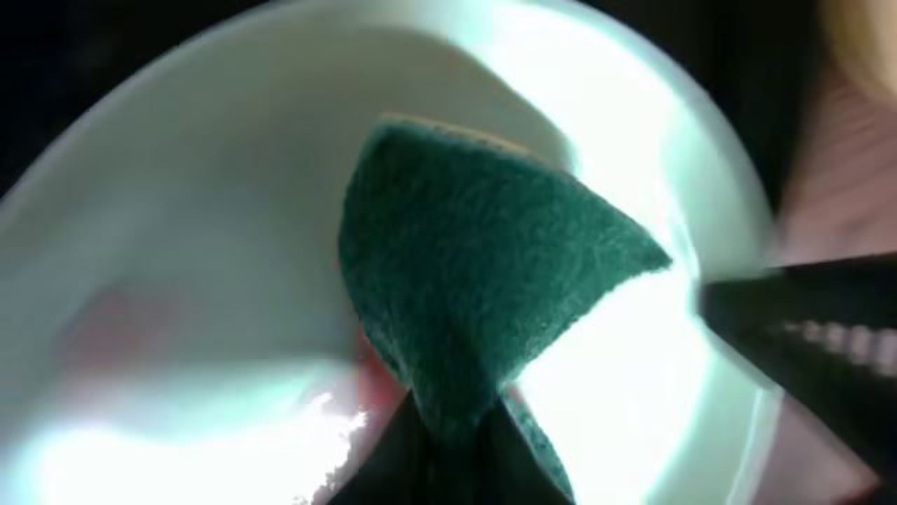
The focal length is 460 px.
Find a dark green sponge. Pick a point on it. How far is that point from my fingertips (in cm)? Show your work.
Where the fingertips would meet: at (448, 415), depth ≈ 9.5 cm
Dark green sponge: at (487, 250), depth ≈ 7.9 cm
Ahead = object depth - fingertip depth = 7.9 - 9.5 = -1.6 cm
Right of the fingertips ≈ 0.7 cm
Down from the fingertips ≈ -3.4 cm
Distance = √(ahead² + right² + down²) = √((-1.6)² + 0.7² + (-3.4)²) = 3.8 cm
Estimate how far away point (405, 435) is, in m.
0.07
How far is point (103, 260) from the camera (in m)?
0.09
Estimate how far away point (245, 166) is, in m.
0.09
